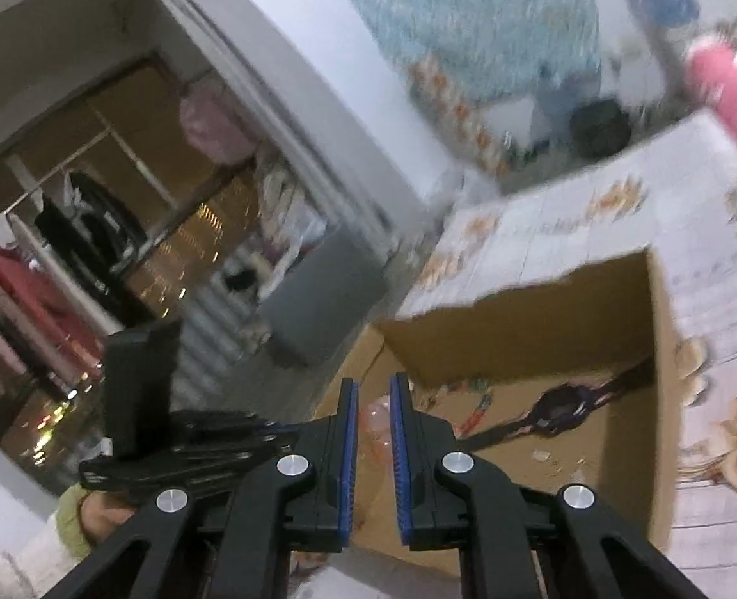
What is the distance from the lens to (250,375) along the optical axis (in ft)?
7.686

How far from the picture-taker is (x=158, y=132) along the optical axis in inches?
100.21

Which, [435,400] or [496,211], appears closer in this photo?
[435,400]

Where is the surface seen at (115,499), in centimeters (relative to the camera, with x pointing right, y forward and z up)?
(-15.9, 18.6, -12.6)

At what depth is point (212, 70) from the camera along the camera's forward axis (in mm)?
2320

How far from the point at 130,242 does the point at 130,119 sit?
1.378 meters

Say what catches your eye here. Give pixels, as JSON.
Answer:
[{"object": "open wardrobe", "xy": [24, 265]}]

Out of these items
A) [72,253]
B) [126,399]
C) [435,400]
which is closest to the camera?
[126,399]

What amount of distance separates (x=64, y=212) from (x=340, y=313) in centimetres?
168.7

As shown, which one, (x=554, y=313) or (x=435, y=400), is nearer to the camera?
(x=554, y=313)

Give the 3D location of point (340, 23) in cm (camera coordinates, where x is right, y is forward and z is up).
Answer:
(-15.9, 177.0, 151.3)

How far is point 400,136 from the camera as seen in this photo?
195.0 cm

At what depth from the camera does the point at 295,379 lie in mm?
1905

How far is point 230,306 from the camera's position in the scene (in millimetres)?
2732

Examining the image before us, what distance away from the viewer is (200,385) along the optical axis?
2.505 m

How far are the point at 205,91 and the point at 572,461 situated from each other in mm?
2913

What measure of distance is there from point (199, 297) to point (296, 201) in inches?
42.97

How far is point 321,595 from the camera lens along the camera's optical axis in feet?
1.021
